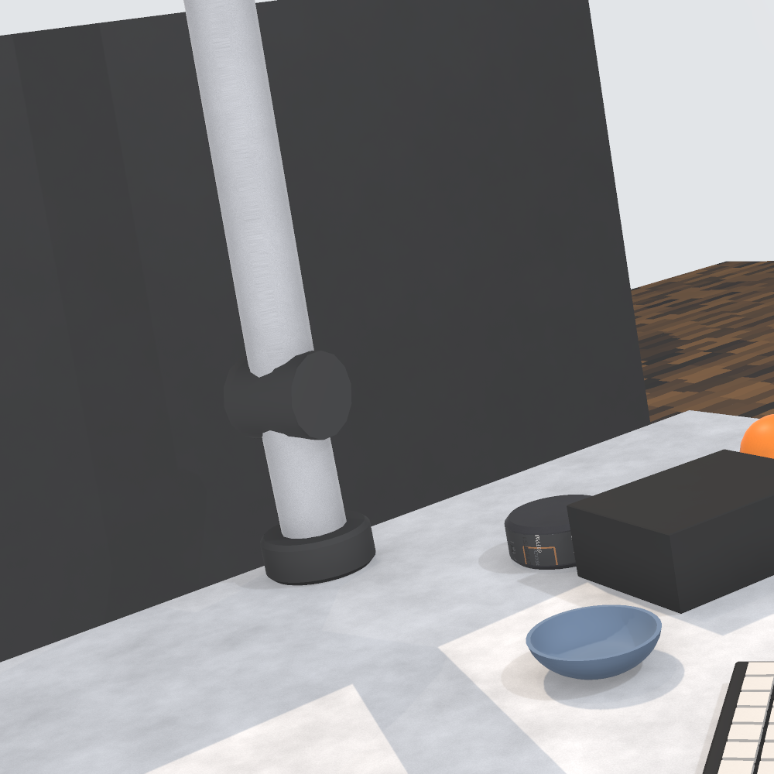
**Question:** Tell which is farther away: the box at (680, 531) or the surface at (439, 58).
**Answer:** the surface at (439, 58)

**Question:** Tell which is farther away: the surface at (753, 692) or the surface at (283, 498).
**Answer:** the surface at (283, 498)

**Question:** Tell which is farther away: the bowl at (594, 640) or the surface at (653, 464).
**Answer:** the surface at (653, 464)

**Question:** Tell which is farther away: the surface at (716, 742) or the surface at (694, 558).
**Answer:** the surface at (694, 558)

**Question:** How far off is the surface at (465, 668) from whoever took this picture?
**Answer:** roughly 34.8 in

